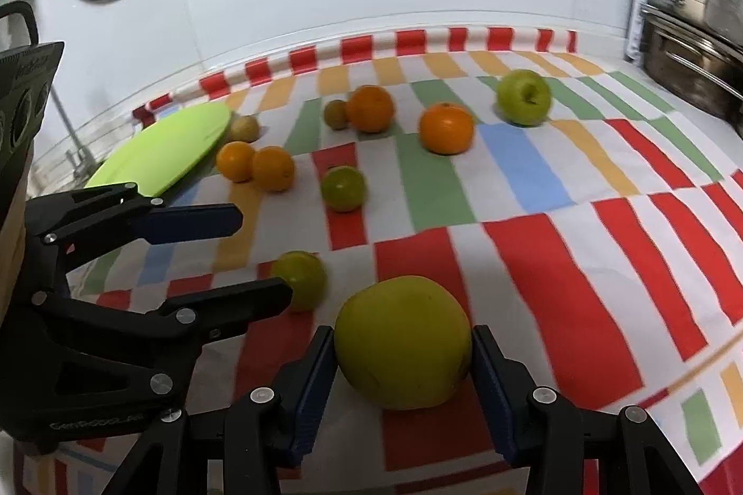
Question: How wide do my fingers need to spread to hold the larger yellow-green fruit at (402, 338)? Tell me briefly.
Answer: Approximately 4.6 cm.

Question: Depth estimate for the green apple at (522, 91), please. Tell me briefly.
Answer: Estimated at 23.0 cm.

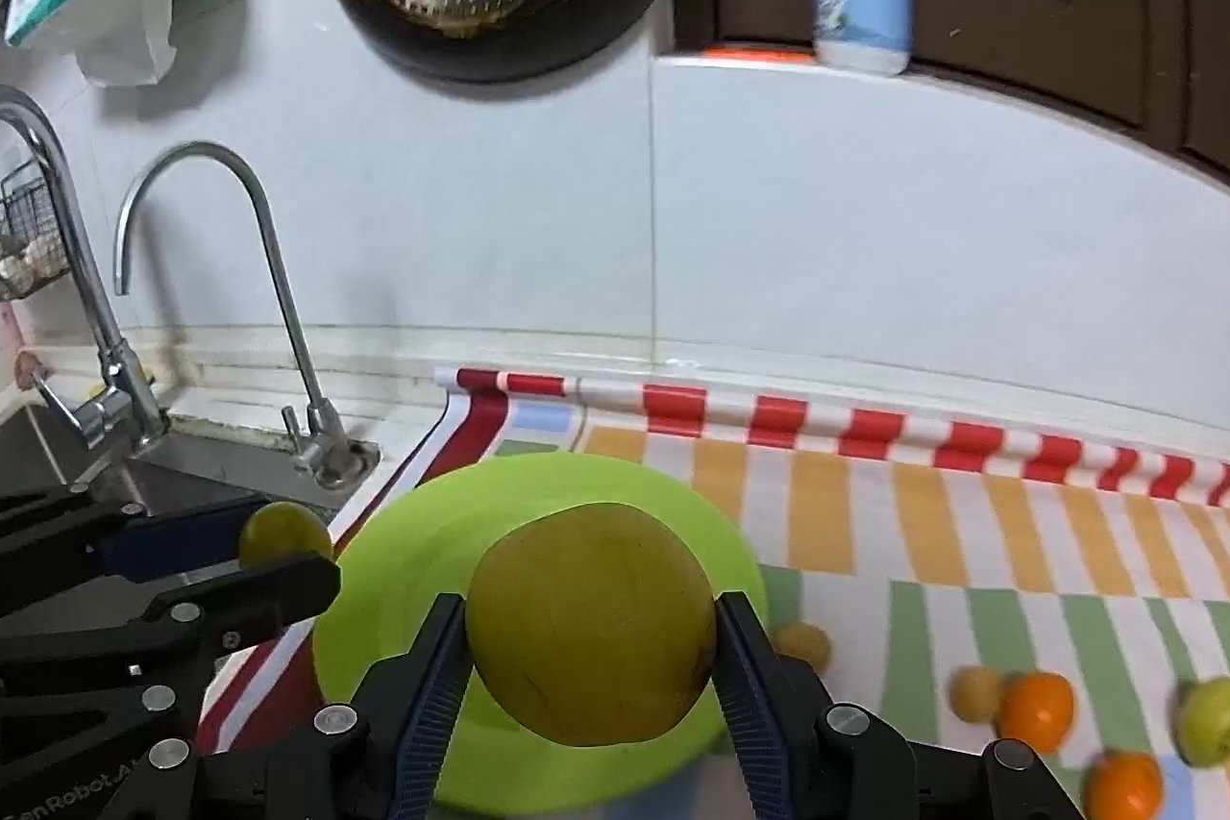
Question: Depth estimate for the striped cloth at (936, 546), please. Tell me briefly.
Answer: Estimated at 30.8 cm.

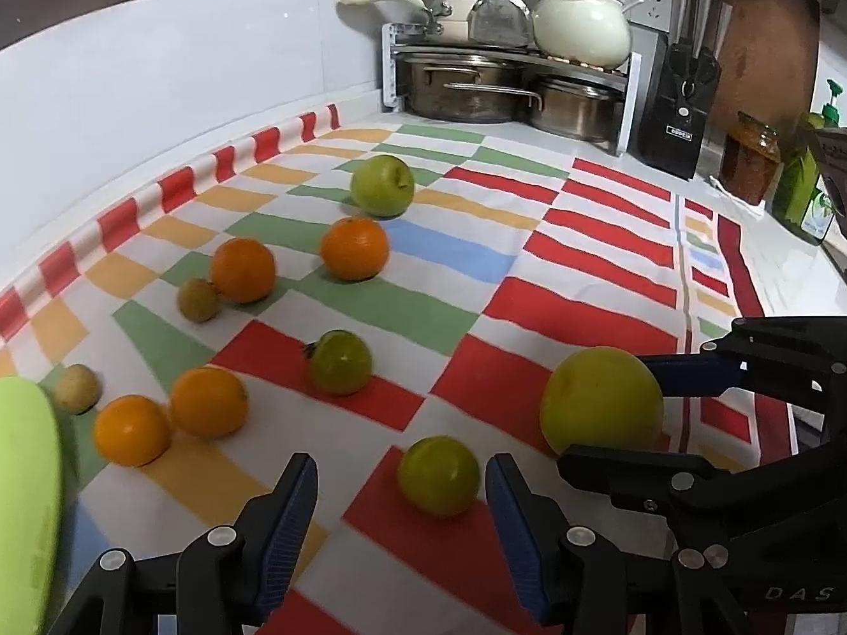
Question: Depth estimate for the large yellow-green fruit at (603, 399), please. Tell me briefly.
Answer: Estimated at 12.3 cm.

